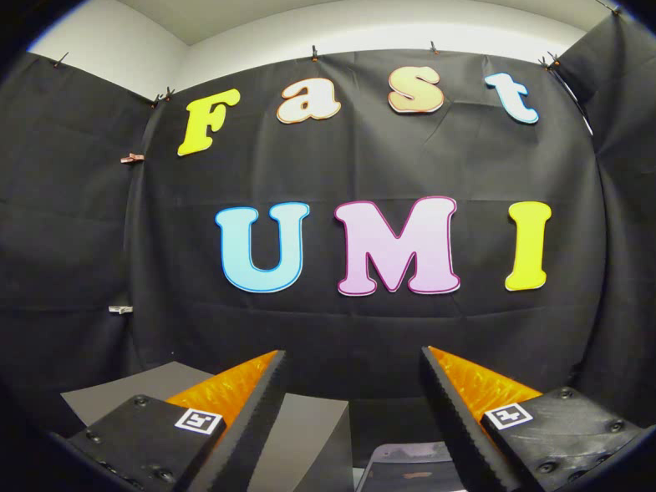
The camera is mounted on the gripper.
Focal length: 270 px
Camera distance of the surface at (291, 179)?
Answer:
0.880 m.
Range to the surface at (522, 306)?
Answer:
0.684 m.
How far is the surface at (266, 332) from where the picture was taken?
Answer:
0.866 m.
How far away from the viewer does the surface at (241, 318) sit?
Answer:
0.885 m.
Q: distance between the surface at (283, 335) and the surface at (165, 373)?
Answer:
0.460 m.
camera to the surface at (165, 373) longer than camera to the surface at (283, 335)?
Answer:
No.
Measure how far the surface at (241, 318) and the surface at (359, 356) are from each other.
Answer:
0.420 m.
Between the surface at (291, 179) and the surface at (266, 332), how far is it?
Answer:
0.590 m.
